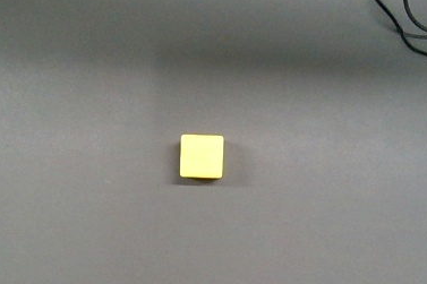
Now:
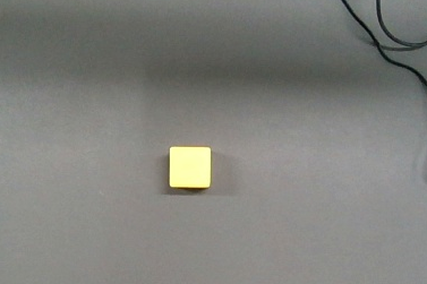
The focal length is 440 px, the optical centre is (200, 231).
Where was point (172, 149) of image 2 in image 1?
[184, 137]
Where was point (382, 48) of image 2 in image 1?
[405, 35]
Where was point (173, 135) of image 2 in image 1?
[184, 122]
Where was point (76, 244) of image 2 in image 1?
[80, 235]
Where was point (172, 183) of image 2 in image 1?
[183, 173]
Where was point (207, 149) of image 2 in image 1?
[220, 138]
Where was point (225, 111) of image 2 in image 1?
[239, 98]
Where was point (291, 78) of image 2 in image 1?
[309, 65]
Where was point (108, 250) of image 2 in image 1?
[113, 241]
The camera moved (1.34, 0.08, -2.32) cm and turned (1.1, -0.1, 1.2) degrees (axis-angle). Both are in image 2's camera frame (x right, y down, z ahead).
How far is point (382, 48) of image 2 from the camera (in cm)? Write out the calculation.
Same point in image 1: (405, 35)
Lens distortion: small
With the camera's turn undone = (405, 35) rotated by (-1.1, 0.1, -1.2) degrees = (400, 41)
Disparity in x = 400 - 382 = 18 px
Pixels from centre = 400 - 200 = 200 px
Depth = (focal length · move right - pixels from centre · move ahead) / disparity = (440 · 1.34 - 200 · (-2.32)) / 18 = (589.6 - (-464)) / 18 = 1053.6 / 18 = 58.5 cm
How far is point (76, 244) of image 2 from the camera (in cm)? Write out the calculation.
Same point in image 1: (80, 235)
Lens distortion: small
With the camera's turn undone = (80, 235) rotated by (-1.1, 0.1, -1.2) degrees = (81, 246)
Disparity in x = 81 - 76 = 5 px, too small to triangulate
Depth by eye ≈ 60.9 cm
